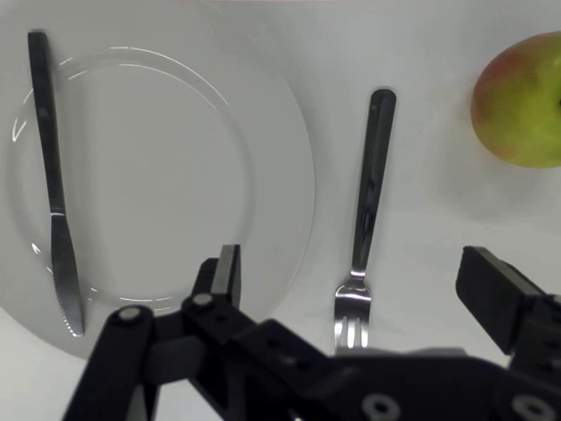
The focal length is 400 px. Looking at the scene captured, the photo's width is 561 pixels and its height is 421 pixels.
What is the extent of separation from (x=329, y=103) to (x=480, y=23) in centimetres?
9.7

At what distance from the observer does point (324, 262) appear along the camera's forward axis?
278 millimetres

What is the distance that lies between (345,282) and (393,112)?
0.383ft

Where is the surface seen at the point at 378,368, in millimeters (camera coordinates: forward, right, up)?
(82, 20, -32)

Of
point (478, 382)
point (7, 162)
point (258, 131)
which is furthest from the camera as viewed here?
point (7, 162)

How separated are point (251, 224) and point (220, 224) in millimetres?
23

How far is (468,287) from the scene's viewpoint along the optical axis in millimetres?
153

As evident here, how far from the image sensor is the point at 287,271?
0.844ft

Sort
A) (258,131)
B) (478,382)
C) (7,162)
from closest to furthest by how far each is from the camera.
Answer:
(478,382) → (258,131) → (7,162)

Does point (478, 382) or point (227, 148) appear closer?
point (478, 382)

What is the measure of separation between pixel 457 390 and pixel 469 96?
0.216 meters

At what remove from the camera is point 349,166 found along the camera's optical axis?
26.4 centimetres

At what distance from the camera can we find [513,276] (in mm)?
131

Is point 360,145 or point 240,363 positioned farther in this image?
point 360,145

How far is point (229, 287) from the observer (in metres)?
0.123

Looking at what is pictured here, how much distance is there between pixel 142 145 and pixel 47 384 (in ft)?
0.702

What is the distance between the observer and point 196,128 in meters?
0.261

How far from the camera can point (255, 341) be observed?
91mm

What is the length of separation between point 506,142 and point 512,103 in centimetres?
2.0

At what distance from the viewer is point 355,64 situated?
25.2 cm

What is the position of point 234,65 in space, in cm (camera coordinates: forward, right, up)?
(24.0, -2.8, 8.7)

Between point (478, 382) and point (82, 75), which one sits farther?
point (82, 75)

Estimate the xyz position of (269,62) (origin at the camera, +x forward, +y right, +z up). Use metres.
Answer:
(0.232, -0.007, 0.086)
